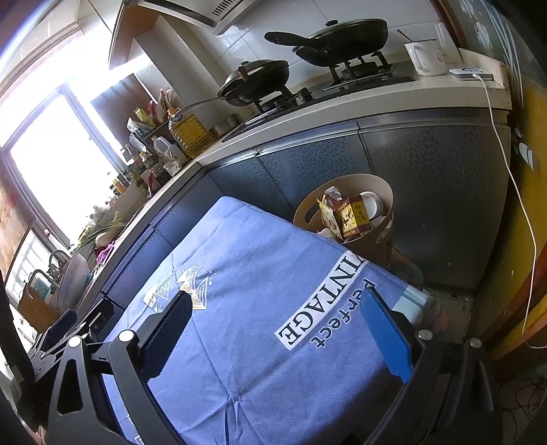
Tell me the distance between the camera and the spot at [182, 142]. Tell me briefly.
The depth of the spot at [182, 142] is 102.2 centimeters.
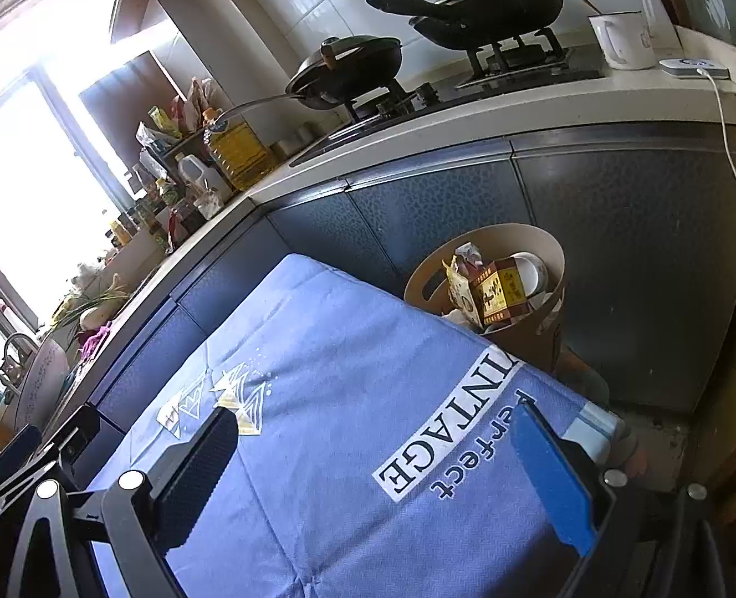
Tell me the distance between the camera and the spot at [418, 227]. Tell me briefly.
The depth of the spot at [418, 227] is 65.6 centimeters.
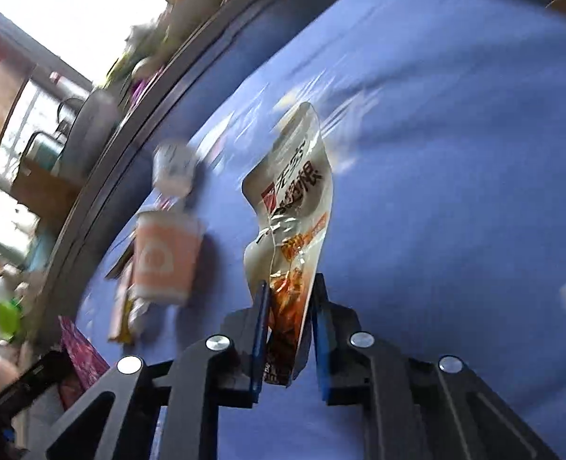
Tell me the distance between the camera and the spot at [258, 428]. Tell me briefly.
The depth of the spot at [258, 428] is 15.8 centimeters.
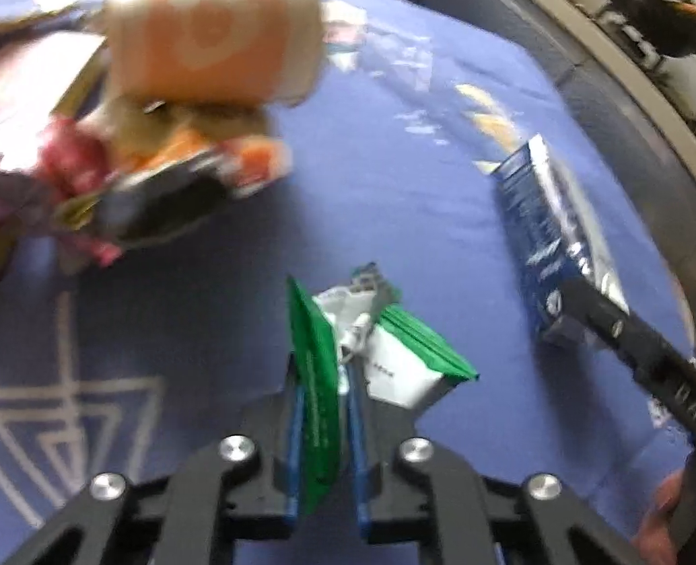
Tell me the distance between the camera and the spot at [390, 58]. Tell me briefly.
The depth of the spot at [390, 58] is 27.9 centimeters.
